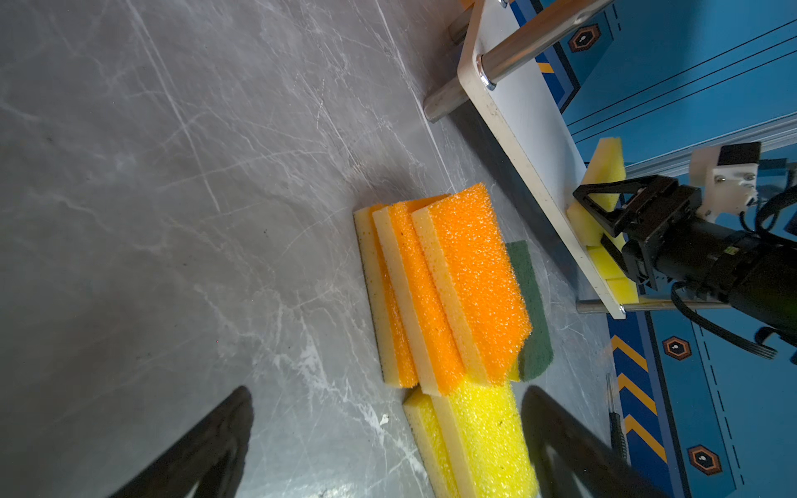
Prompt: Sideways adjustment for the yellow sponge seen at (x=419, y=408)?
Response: Right by 2.2cm.

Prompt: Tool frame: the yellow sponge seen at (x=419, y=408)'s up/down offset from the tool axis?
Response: Down by 9.2cm.

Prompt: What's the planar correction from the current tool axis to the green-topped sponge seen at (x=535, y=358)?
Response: Right by 13.1cm, down by 10.6cm.

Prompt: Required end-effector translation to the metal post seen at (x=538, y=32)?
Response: Right by 11.8cm, up by 12.8cm, forward by 19.6cm.

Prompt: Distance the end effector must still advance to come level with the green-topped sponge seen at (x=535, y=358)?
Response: Approx. 11.4cm.

